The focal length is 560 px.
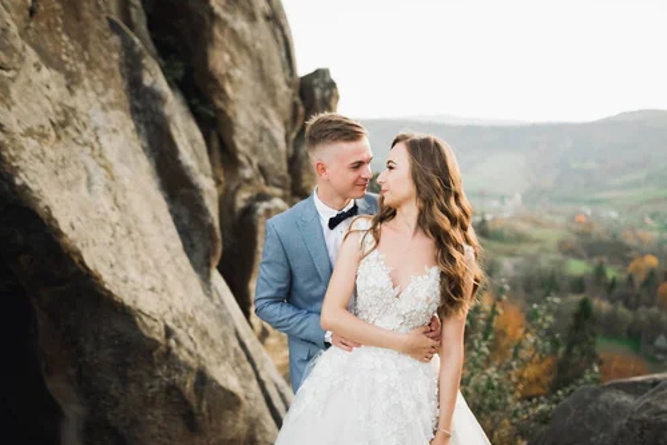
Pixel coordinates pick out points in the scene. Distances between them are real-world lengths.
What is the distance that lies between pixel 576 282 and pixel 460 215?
49.9 m

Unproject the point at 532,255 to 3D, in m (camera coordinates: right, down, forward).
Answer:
(19.64, 3.29, 54.86)

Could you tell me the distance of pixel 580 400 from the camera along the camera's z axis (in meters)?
5.61

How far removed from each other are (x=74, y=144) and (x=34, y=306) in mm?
1382

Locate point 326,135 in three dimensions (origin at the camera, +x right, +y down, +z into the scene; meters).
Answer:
(-0.05, -0.63, 4.09)

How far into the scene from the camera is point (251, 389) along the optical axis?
609cm

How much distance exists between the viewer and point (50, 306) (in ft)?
15.1

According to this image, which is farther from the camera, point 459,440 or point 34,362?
point 34,362

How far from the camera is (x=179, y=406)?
5.30 meters

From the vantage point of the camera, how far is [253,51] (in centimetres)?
962

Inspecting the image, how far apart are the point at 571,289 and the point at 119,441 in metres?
49.7

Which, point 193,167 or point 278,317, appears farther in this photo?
point 193,167

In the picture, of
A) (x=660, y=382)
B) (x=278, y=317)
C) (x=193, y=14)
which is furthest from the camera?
(x=193, y=14)

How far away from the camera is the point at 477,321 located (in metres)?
13.8

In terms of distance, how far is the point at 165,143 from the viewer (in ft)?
20.9

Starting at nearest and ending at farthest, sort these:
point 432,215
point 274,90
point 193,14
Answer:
point 432,215, point 193,14, point 274,90

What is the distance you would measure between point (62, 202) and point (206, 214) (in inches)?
89.9

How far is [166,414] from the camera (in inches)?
209

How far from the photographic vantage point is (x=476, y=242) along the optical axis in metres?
3.32

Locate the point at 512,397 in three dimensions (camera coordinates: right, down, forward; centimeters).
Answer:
(402, 392, 1241)

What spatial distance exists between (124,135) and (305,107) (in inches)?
253

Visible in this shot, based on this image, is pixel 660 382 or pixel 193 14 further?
pixel 193 14

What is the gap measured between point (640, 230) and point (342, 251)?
216ft
